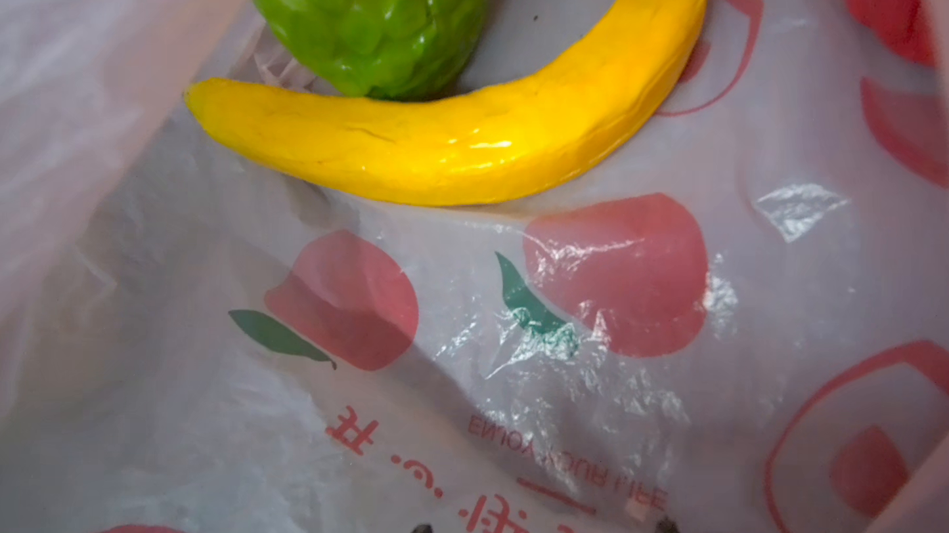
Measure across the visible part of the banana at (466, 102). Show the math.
Physical size: about 13.9 cm
Edges: (278, 170), (702, 18)
Apparent size = sqrt((702 - 278)^2 + (170 - 18)^2) = 450 px
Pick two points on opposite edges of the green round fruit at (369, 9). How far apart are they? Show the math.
Physical size: about 6.7 cm
Edges: (259, 9), (486, 9)
Apparent size = 486 - 259 = 227 px
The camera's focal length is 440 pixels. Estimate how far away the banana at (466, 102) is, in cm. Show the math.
Depth = focal length * physical size / apparent size = 440 * 13.9 / 450 = 13.6 cm
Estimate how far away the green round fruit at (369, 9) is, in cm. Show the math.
Depth = focal length * physical size / apparent size = 440 * 6.7 / 227 = 13.0 cm
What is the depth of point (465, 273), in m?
0.154
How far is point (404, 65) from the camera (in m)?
0.138
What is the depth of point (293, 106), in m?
0.142
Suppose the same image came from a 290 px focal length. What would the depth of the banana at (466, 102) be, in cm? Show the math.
Depth = focal length * physical size / apparent size = 290 * 13.9 / 450 = 9.0 cm
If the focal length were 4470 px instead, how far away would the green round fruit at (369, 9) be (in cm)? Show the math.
Depth = focal length * physical size / apparent size = 4470 * 6.7 / 227 = 131.9 cm
